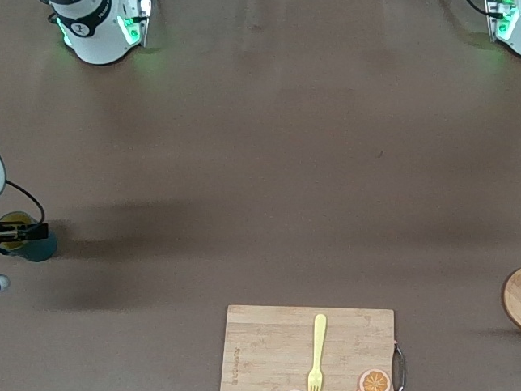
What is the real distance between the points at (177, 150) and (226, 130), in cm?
11.9
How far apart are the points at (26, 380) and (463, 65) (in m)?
1.17
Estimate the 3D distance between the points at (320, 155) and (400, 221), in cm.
23.0
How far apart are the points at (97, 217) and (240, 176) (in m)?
0.32
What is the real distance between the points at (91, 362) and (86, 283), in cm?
16.3
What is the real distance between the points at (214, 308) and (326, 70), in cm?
61.0
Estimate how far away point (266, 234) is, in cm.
113.5
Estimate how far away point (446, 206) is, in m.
1.15
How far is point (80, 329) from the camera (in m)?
1.07
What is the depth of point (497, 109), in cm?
123.3
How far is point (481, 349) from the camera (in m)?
1.04
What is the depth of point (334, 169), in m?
1.19
